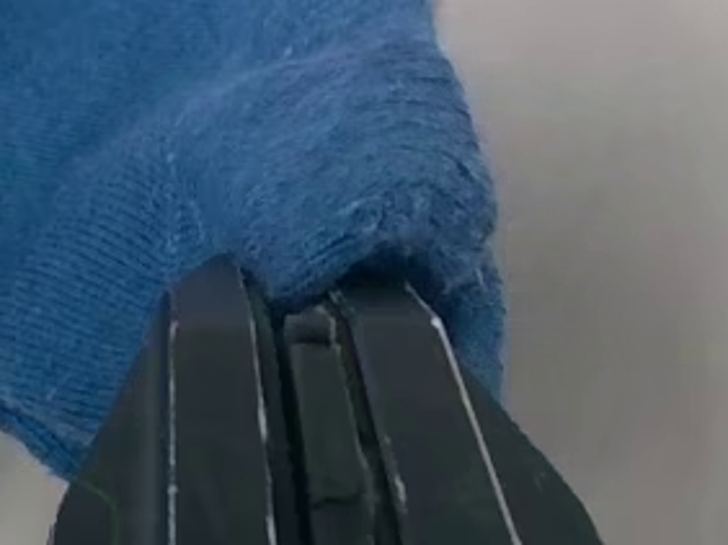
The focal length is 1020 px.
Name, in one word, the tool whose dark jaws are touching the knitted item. gripper
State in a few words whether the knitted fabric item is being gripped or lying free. gripped by the jaws
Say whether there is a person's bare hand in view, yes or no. no, none visible
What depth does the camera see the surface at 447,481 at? 6.6 centimeters
